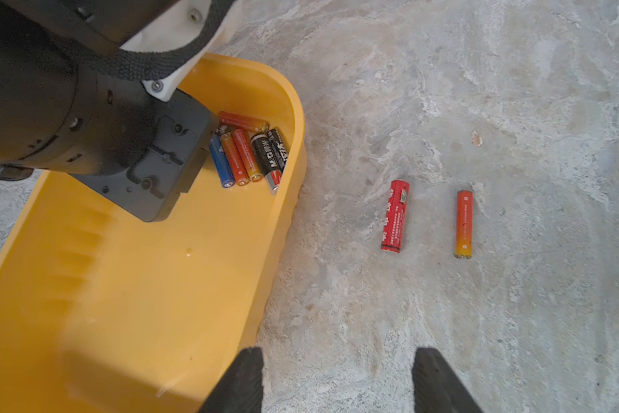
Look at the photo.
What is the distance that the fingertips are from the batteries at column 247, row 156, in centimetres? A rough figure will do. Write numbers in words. Twenty centimetres
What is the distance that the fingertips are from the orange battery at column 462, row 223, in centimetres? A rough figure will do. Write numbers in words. Seventeen centimetres
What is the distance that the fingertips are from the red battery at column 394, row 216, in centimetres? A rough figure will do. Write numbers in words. Sixteen centimetres
